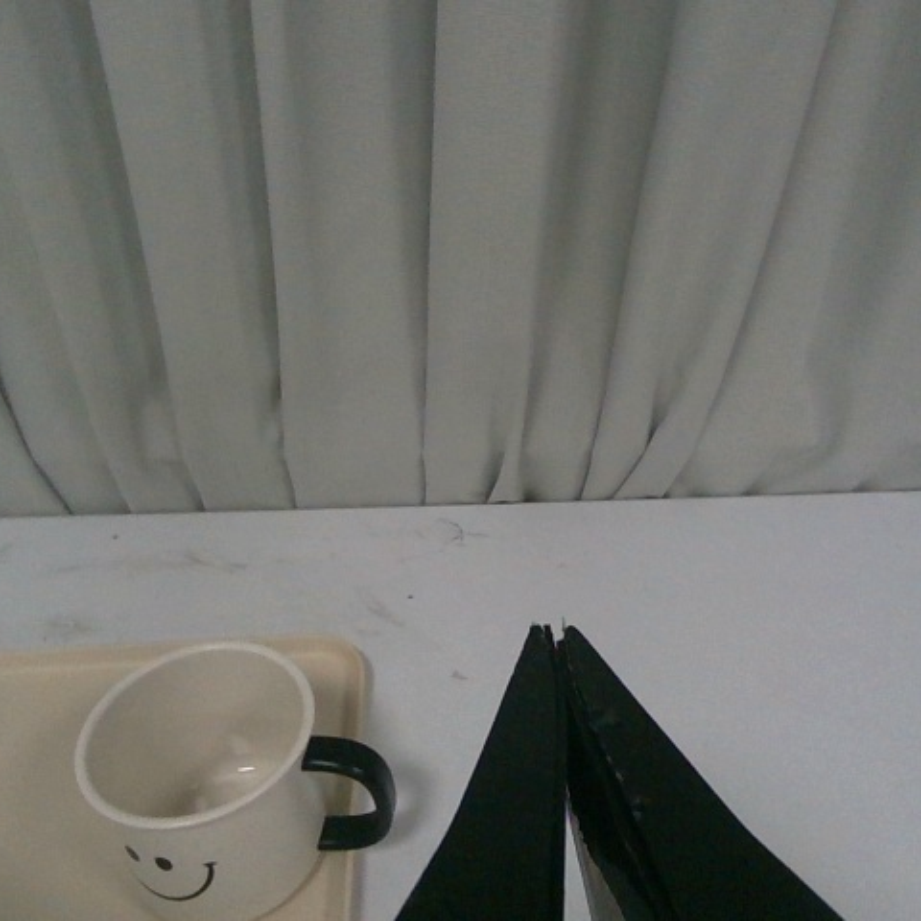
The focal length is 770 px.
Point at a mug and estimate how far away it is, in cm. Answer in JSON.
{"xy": [198, 749], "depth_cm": 37.8}
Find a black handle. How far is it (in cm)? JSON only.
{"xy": [334, 756], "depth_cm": 31.2}
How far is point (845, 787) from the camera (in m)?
0.396
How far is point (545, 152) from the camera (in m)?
0.429
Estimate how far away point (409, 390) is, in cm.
52.9
